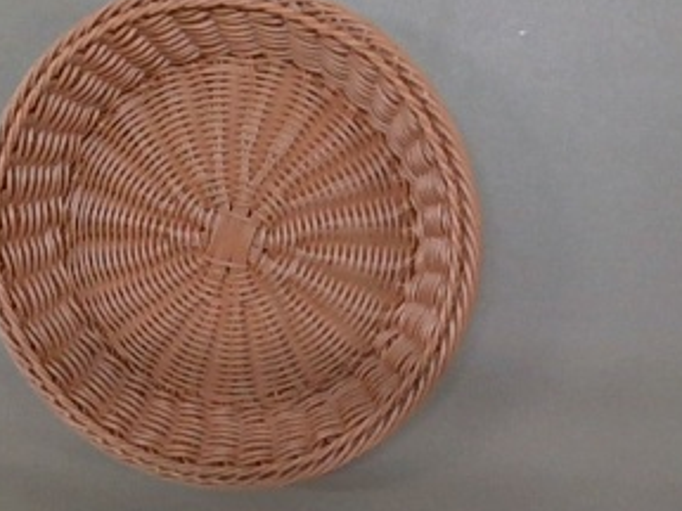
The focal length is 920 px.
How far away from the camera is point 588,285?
1.878 ft

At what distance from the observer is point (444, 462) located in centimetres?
59.0

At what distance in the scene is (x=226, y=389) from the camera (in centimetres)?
58.1

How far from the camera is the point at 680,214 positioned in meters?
0.564

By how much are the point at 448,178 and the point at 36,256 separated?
0.836 ft

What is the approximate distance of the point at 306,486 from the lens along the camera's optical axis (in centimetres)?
59.8

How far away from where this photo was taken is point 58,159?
22.09 inches

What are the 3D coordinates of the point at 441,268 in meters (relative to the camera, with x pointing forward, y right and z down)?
(0.540, 0.059, 0.008)

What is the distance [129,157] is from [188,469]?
0.195 meters

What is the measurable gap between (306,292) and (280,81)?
0.419 ft

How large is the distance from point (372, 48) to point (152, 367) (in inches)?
9.48

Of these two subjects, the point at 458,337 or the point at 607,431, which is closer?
the point at 458,337

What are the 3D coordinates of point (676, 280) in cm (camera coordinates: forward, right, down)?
(56.8, 20.7, 1.6)

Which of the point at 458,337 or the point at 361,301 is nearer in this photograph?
the point at 458,337

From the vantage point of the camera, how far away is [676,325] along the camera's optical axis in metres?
0.571

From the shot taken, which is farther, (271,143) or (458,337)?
(271,143)

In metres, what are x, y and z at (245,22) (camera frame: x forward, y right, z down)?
(0.531, -0.054, -0.130)

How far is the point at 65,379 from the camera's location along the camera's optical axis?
558 millimetres

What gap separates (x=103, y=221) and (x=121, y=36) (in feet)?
0.375

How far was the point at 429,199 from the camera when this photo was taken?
54.4 cm

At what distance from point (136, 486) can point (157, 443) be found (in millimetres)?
67
